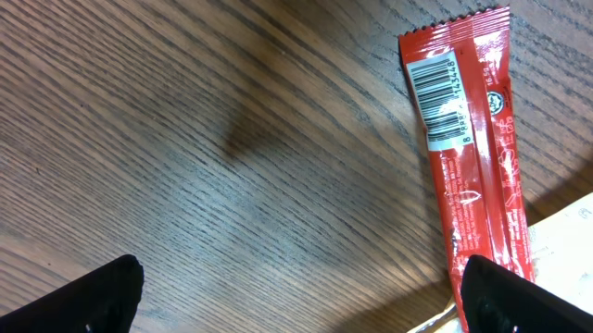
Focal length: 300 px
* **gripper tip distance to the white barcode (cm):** 8.2
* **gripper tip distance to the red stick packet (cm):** 9.1
